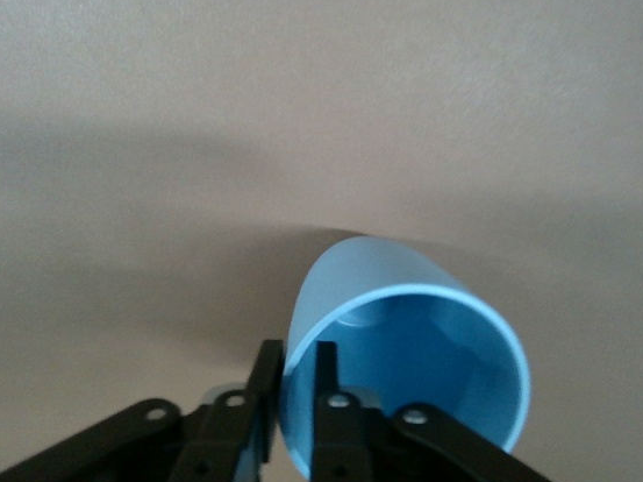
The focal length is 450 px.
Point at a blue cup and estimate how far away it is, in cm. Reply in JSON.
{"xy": [418, 338], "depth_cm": 21.3}
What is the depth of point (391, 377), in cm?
20.2
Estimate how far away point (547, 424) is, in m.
0.25
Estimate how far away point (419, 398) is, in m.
0.19
